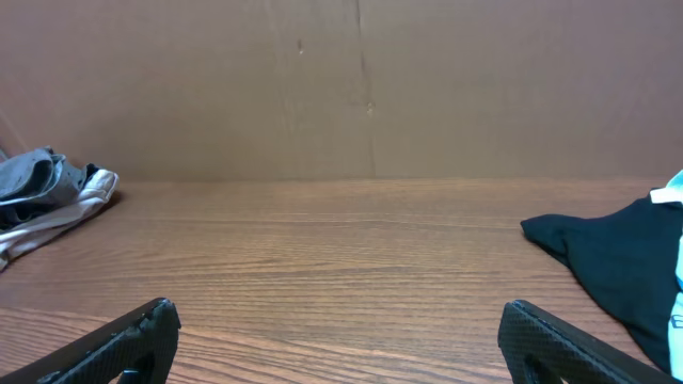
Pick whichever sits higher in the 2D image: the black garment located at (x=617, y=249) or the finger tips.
The black garment located at (x=617, y=249) is higher in the 2D image.

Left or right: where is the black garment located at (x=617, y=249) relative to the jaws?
I'm going with right.

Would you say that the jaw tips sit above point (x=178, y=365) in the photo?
Yes.

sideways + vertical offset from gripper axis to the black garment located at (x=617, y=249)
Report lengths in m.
Move 0.284 meters to the right and 0.129 meters down.

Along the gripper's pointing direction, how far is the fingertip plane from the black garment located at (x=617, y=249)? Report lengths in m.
Looks like 0.224 meters.

